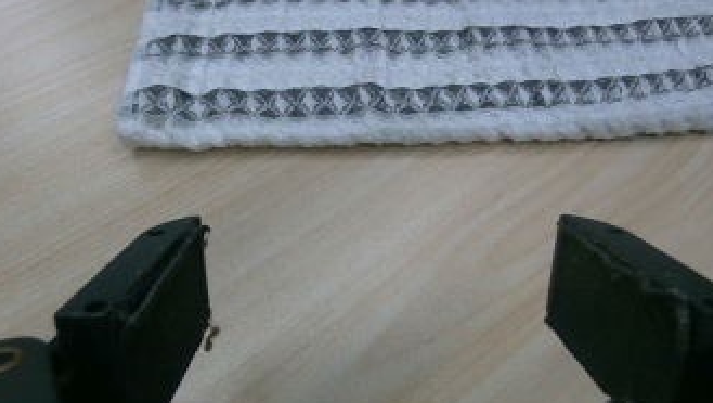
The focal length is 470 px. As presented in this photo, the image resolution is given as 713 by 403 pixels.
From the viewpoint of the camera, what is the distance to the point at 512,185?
0.158 meters

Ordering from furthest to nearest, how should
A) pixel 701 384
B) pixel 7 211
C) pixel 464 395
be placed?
1. pixel 7 211
2. pixel 464 395
3. pixel 701 384

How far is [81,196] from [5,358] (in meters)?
0.100

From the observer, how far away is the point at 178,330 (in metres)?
0.081

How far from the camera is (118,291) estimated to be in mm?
67

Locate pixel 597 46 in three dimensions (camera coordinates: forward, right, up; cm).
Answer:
(19.5, 9.8, 6.3)

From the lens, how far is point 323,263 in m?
0.141

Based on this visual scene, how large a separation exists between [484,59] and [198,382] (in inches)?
6.09

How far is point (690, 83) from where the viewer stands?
0.605ft

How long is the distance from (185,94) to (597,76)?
158 mm

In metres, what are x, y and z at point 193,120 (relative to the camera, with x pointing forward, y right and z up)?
(0.168, -0.059, 0.029)

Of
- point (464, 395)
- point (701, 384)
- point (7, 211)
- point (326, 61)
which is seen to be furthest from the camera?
point (326, 61)

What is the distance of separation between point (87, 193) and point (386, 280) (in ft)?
0.328

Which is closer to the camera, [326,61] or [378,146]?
[378,146]

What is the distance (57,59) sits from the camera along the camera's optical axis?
0.182 metres

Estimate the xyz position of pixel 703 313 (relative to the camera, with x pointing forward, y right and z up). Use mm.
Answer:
(61, 45, -14)

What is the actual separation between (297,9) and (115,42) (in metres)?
0.076

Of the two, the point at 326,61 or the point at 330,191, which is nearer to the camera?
the point at 330,191

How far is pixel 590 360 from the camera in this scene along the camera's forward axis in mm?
83

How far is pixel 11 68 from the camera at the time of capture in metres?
0.178

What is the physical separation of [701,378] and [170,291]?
0.079 m

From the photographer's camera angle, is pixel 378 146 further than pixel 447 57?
No

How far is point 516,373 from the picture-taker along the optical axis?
0.413 feet
